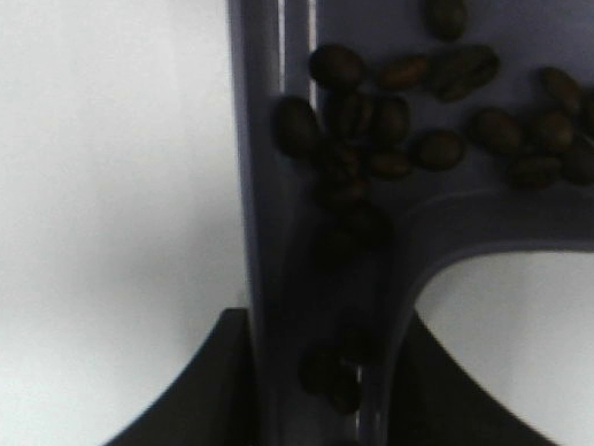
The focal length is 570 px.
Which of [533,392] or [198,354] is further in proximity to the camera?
[533,392]

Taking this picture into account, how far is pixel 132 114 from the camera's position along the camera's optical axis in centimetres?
10.7

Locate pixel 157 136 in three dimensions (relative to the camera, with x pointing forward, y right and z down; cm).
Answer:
(10.8, -2.6, -1.7)

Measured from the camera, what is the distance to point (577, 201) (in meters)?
0.107

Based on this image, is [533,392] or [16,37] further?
[533,392]

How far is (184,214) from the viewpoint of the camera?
113mm

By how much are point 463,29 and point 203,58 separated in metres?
0.047

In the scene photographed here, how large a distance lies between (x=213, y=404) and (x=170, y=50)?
0.062 meters

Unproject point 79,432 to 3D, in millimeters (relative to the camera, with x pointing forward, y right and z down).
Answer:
(136, -50, 48)

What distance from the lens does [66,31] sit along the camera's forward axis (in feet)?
0.338

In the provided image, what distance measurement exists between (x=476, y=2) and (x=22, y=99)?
84 millimetres

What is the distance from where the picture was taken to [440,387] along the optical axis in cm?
8.6

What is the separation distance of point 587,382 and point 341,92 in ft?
0.292

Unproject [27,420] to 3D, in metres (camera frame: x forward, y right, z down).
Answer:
(0.135, -0.062, 0.045)

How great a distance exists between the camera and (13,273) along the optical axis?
120 millimetres

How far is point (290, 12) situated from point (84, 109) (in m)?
0.043

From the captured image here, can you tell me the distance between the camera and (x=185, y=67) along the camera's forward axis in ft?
0.344

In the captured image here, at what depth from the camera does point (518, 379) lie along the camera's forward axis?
0.430 feet

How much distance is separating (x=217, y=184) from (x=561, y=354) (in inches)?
3.37

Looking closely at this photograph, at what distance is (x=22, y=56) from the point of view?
104mm

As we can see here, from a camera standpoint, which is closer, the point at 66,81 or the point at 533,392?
the point at 66,81
